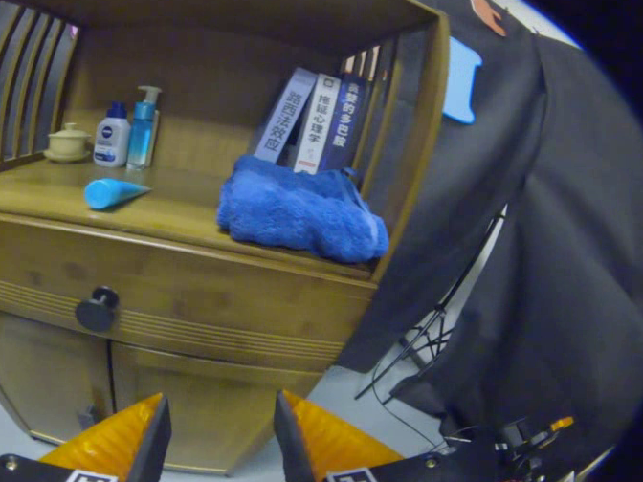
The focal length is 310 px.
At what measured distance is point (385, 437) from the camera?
91.3cm

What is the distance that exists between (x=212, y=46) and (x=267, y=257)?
505mm

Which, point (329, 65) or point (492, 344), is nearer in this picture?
point (329, 65)

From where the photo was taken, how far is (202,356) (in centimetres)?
31.0

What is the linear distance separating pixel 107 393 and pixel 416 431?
114.0 centimetres

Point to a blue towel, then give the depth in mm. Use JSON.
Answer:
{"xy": [300, 211], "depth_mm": 289}

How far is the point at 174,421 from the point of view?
364 millimetres

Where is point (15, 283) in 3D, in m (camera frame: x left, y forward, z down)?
(0.308, 0.205, 0.040)

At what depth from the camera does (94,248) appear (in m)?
0.23

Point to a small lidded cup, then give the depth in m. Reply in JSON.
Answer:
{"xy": [68, 143], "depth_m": 0.383}

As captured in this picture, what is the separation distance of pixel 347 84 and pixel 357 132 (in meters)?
0.09

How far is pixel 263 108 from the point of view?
559mm

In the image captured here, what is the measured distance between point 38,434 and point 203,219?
2.166 feet

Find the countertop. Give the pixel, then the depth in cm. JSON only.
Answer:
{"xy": [181, 208], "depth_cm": 33.2}

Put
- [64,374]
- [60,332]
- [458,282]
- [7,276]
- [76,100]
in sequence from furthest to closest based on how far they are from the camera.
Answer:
[458,282], [76,100], [64,374], [60,332], [7,276]

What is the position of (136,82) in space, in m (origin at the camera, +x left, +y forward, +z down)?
(0.314, 0.454, -0.370)

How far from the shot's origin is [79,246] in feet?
0.72

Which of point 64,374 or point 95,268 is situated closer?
point 95,268

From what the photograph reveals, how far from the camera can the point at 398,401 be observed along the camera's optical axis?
3.727 feet

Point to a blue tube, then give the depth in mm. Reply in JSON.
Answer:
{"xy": [112, 193], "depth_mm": 256}

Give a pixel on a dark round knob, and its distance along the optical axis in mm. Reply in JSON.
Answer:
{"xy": [99, 309], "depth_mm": 211}

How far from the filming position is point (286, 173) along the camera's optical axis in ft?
1.27
